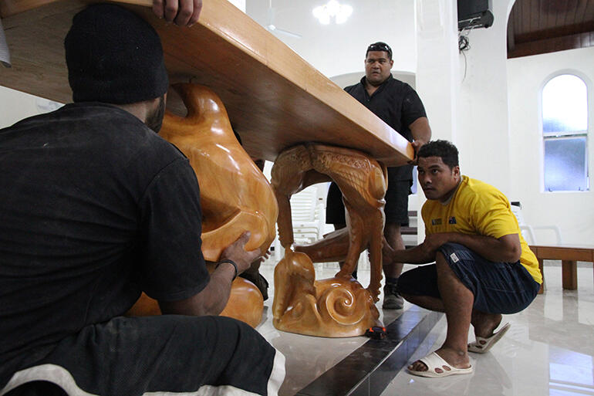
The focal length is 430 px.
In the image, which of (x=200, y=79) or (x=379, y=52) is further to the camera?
(x=379, y=52)

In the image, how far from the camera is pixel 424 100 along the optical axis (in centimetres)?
403

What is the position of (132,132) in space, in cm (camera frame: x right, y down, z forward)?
(-24, -9, 62)

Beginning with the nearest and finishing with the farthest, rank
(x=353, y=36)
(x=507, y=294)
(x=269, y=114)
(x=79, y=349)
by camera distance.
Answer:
(x=79, y=349)
(x=269, y=114)
(x=507, y=294)
(x=353, y=36)

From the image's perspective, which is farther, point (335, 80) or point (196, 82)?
point (335, 80)

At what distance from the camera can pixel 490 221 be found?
5.26 feet

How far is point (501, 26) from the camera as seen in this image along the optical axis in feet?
16.0

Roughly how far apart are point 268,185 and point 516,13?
711 cm

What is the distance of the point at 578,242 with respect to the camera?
22.2ft

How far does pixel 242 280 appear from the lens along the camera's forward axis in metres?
1.04

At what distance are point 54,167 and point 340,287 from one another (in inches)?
53.3

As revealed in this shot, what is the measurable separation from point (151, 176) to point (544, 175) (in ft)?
26.6

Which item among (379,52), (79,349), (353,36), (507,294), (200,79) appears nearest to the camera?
(79,349)

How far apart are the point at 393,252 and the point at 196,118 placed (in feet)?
4.13

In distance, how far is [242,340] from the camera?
0.72 meters

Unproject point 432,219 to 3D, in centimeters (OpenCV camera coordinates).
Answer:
(59, 9, 189)

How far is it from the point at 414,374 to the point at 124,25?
1.42 m

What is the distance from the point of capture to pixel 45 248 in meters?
0.55

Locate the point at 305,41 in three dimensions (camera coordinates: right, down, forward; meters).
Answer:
(0.13, -2.46, 6.77)

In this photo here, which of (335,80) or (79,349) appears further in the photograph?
(335,80)

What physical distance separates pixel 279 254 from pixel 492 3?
148 inches

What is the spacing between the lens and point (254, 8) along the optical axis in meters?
6.66

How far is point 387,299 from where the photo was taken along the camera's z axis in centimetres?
234
